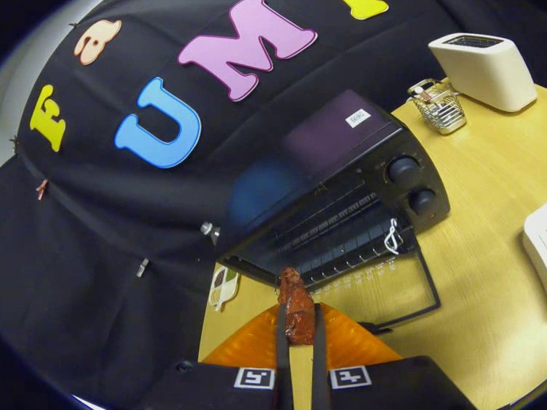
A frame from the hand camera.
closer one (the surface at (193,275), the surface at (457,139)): the surface at (457,139)
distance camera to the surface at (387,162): 8.6 inches
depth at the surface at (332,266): 14.1 inches
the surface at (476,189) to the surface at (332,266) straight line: 10.7 inches
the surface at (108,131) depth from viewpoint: 27.0 inches
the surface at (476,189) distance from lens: 10.3 inches
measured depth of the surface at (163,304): 33.1 inches
